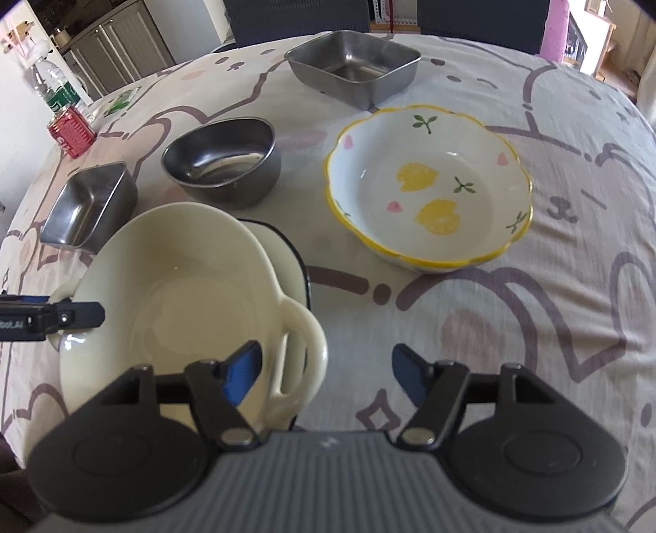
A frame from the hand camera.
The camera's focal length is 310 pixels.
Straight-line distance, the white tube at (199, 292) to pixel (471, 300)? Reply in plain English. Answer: I can't tell, because I don't see any white tube.
Between pixel (232, 52) and the cream two-handled bowl at (189, 295), what's the distance? Reply in plain English. Answer: About 47 cm, straight-line.
